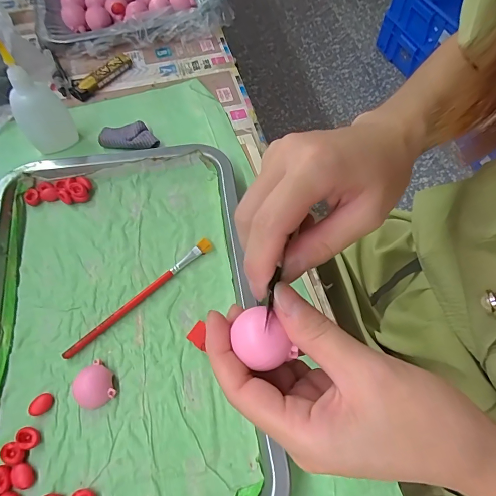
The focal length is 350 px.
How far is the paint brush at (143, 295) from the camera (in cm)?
28.4
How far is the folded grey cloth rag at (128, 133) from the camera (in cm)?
36.1
